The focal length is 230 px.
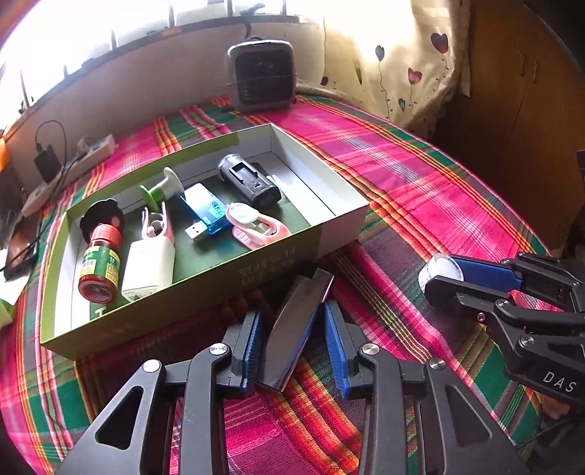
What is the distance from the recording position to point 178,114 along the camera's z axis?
37.9 cm

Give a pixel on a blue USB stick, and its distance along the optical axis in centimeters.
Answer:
[205,215], 15.3 centimeters

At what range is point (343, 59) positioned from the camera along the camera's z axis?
0.429 meters

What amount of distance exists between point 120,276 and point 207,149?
0.140 metres

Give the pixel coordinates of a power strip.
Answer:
(72, 173)

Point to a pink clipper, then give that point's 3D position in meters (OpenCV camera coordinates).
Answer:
(256, 226), at (-0.023, -0.014, 0.144)

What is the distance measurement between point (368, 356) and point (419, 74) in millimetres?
652

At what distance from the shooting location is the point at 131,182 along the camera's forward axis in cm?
17.0

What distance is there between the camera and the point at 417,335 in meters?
0.115

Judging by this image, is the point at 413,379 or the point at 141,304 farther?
the point at 141,304

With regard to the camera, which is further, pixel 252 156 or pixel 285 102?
pixel 285 102

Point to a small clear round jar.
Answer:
(441, 270)

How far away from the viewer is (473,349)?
0.340ft

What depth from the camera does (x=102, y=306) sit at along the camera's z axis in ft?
0.392

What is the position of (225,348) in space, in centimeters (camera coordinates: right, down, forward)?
(-2.6, 3.9, 7.9)

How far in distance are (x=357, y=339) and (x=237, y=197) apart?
0.146m

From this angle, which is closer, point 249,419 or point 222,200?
point 249,419

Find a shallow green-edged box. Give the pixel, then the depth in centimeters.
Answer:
(340,234), 14.0 centimeters

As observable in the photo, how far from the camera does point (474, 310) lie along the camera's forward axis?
8.1cm

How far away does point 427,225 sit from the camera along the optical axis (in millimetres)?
171

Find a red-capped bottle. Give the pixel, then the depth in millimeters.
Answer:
(101, 263), 111 millimeters

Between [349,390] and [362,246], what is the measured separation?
110 mm

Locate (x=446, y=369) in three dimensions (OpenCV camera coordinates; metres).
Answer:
(0.056, 0.044, 0.059)
